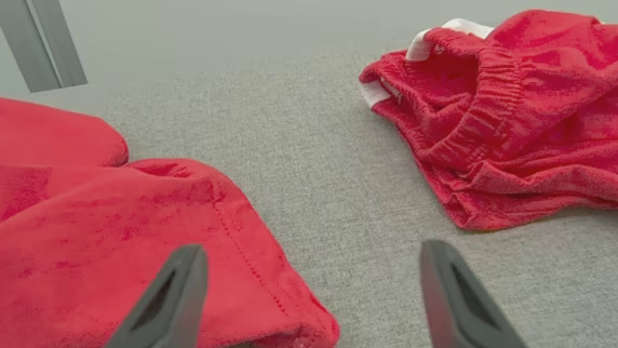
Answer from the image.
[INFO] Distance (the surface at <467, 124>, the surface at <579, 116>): 5.2 cm
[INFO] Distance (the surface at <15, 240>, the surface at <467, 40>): 21.3 cm
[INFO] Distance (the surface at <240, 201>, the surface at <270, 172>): 5.2 cm
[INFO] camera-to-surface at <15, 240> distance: 17.4 cm
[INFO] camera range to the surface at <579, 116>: 23.6 cm
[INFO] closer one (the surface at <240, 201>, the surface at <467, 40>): The surface at <240, 201>
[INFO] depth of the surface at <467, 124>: 22.7 cm
